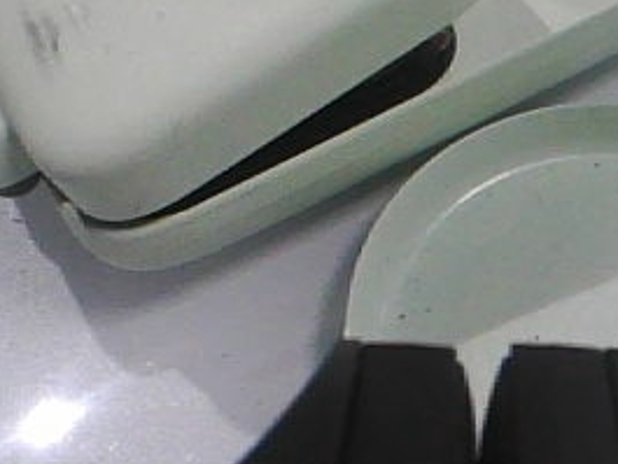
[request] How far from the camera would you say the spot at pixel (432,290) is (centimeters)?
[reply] 41.1 cm
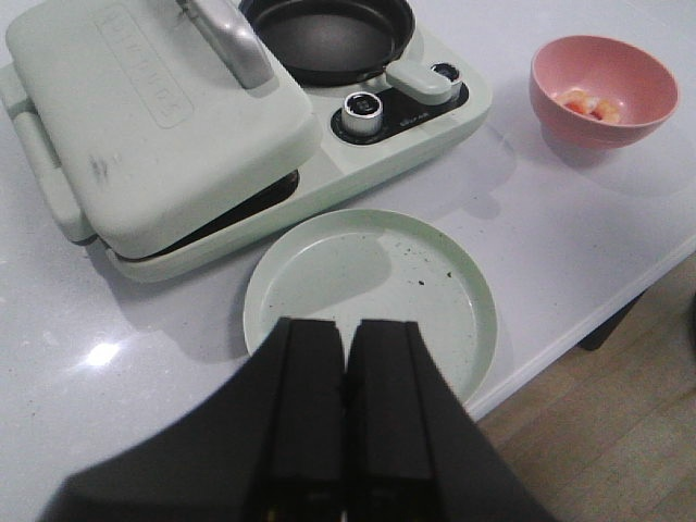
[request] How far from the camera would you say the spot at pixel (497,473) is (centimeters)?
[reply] 7.2 cm
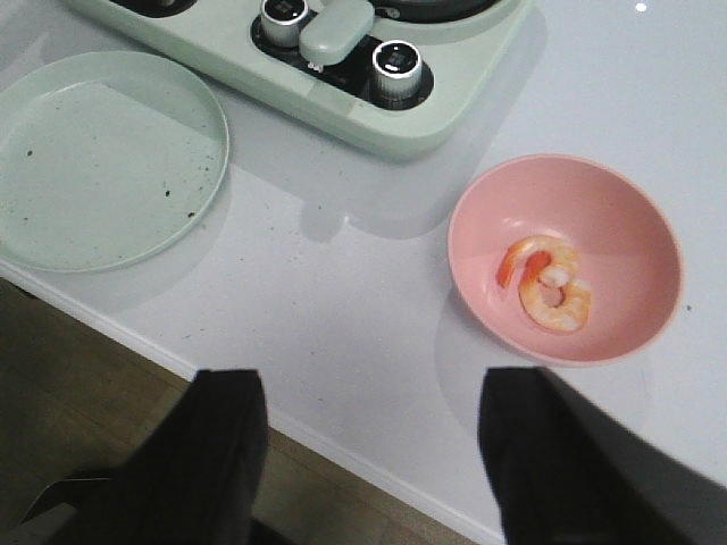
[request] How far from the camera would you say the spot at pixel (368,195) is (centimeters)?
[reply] 40.5 cm
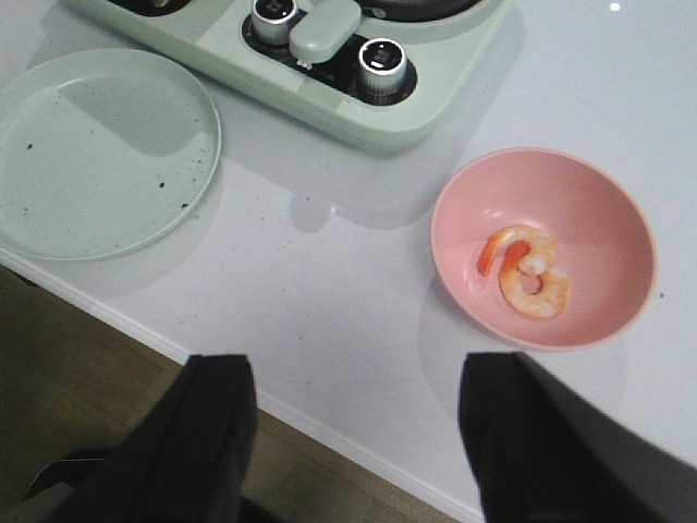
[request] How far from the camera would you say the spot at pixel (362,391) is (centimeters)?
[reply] 34.2 cm
